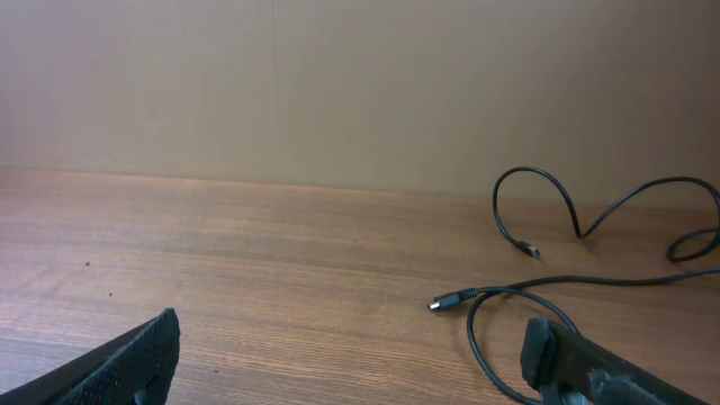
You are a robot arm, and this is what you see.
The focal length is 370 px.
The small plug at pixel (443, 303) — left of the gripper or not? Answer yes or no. No
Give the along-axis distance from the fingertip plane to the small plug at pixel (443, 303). Around 22.3 cm
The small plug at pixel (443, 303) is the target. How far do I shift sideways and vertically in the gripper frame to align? Right: 8.7 cm, down: 17.6 cm
